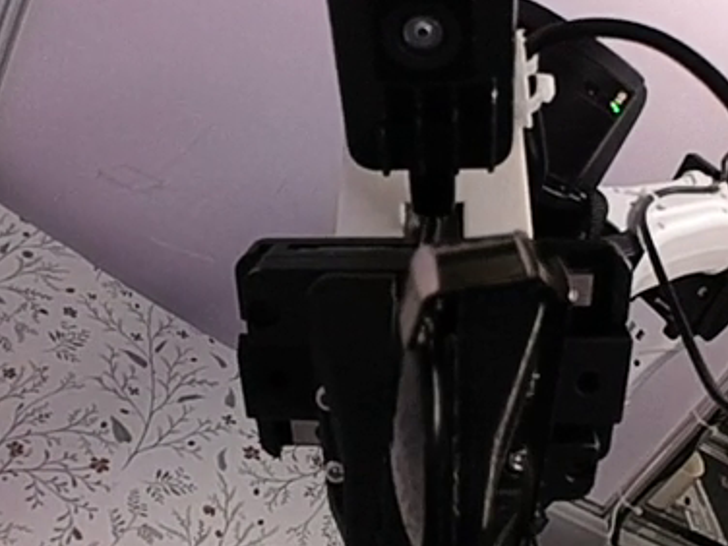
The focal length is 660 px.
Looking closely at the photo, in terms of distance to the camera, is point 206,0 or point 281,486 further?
point 206,0

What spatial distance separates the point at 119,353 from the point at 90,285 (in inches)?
4.51

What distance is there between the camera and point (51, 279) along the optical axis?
69.7 centimetres

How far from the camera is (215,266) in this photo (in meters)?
0.805

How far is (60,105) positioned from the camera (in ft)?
2.528

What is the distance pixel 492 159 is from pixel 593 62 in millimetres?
96

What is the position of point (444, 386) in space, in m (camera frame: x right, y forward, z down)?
(0.012, 0.094, 0.016)

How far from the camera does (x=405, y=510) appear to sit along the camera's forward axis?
0.321ft

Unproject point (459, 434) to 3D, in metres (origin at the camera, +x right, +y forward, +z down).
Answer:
(0.014, 0.095, 0.024)

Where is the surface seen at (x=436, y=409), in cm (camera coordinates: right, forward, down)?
(1.1, 9.5, 2.0)

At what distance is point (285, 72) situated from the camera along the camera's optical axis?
27.80 inches

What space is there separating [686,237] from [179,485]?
1.510 ft

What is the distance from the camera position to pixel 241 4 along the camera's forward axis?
688 millimetres

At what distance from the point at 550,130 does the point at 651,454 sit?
74.5 centimetres

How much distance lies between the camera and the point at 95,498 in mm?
498

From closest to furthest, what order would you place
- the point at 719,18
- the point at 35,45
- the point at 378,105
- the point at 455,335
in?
the point at 455,335
the point at 378,105
the point at 719,18
the point at 35,45

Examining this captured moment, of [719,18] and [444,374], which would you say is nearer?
[444,374]

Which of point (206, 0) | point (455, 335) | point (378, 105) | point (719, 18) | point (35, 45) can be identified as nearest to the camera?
point (455, 335)

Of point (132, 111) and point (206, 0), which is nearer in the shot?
point (206, 0)

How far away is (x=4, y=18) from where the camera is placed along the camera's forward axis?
719mm

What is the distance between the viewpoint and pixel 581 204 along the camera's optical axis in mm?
241

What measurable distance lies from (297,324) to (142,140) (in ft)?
2.237

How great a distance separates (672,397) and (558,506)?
208 mm
